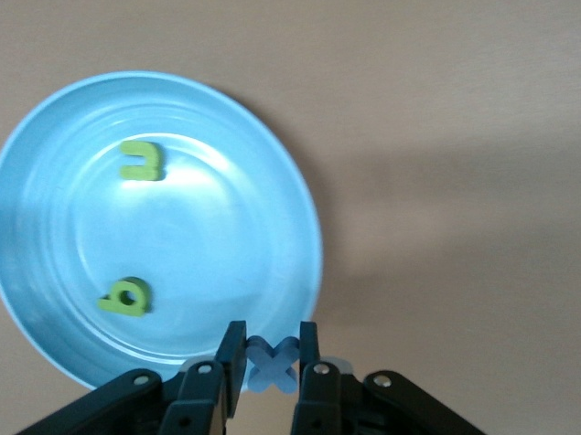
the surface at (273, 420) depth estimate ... 24 cm
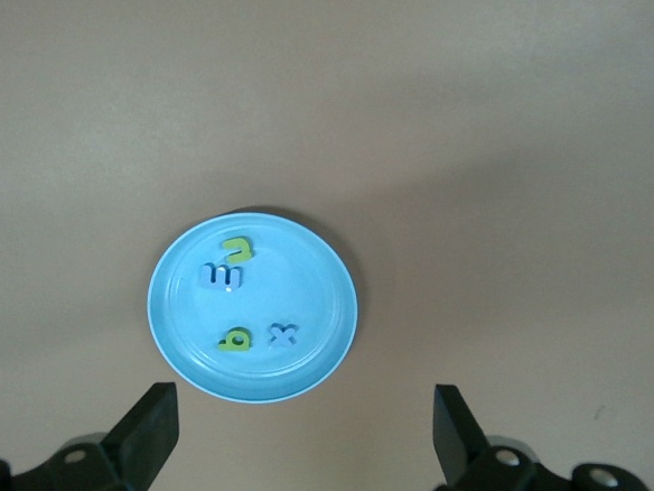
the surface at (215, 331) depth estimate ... 45 cm
